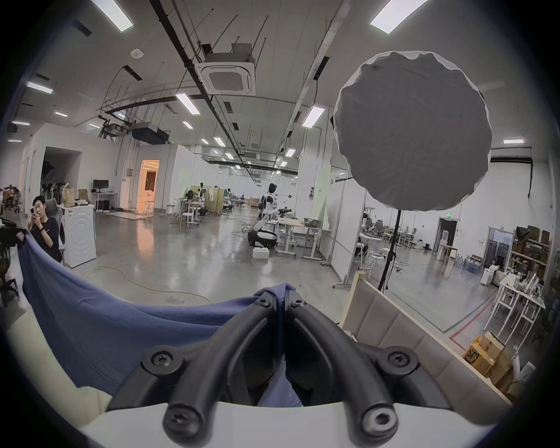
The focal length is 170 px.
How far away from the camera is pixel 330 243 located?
3.425 meters

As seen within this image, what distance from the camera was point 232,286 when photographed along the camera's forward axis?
81.63 inches

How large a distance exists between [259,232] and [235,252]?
82.1cm

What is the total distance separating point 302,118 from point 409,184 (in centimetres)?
625.9

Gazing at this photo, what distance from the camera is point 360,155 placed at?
0.704 m

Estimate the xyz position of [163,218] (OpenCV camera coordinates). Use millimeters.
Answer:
(-4254, -226, 5124)

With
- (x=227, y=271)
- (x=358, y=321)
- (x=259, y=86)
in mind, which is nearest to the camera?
(x=358, y=321)

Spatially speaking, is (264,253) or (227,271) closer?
(227,271)

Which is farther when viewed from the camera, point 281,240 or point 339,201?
point 281,240

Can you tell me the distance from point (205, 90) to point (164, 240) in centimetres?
378.5

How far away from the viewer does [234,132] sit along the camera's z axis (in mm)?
6738

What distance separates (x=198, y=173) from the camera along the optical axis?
21.324 ft

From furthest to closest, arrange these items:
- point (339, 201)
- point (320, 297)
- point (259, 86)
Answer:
point (259, 86), point (339, 201), point (320, 297)

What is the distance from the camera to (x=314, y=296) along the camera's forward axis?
210.7cm

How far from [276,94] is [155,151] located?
209.43 inches

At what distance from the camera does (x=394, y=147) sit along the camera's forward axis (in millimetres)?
585

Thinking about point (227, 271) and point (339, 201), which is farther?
point (339, 201)

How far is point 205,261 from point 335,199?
2.883 metres

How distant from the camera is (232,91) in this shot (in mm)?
2517

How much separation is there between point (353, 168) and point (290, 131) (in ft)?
21.070

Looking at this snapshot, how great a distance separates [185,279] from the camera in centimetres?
194.8

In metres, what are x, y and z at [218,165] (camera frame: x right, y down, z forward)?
(-2.660, -2.538, 6.598)

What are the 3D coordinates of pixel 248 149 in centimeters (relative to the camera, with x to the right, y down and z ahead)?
(-142.5, -343.0, 703.0)
